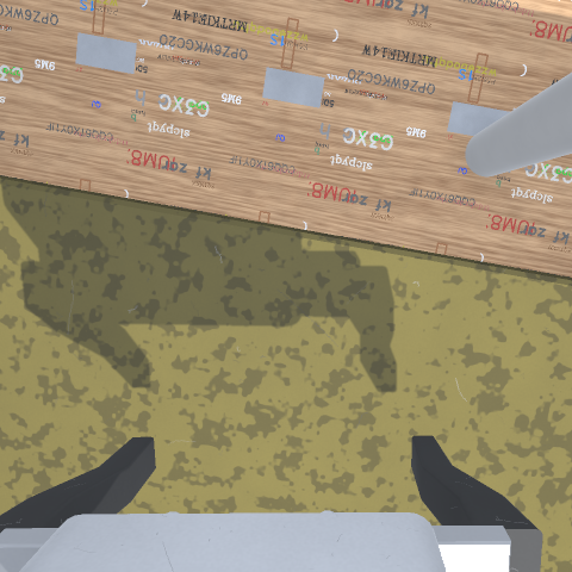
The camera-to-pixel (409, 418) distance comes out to 18 centimetres.
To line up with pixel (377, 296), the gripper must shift right.
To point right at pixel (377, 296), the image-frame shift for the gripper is up.
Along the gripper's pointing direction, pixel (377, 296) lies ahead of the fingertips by 3 centimetres.
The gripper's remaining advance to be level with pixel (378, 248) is 3 centimetres.
